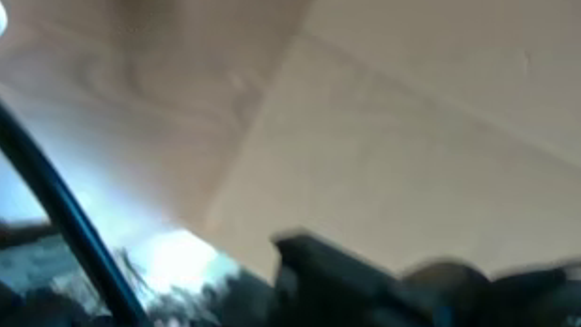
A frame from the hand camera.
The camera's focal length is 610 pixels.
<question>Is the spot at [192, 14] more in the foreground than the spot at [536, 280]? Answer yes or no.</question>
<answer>no</answer>
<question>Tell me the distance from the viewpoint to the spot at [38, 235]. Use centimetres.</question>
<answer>67.9 cm</answer>
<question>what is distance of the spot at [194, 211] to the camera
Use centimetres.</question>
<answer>104.7 cm</answer>
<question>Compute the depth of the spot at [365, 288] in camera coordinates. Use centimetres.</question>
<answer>18.5 cm</answer>
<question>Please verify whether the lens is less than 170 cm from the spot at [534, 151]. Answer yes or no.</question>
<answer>yes</answer>
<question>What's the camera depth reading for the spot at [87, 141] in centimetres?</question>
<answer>68.8 cm</answer>
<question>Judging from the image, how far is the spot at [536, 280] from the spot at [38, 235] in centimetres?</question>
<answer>56.9 cm</answer>
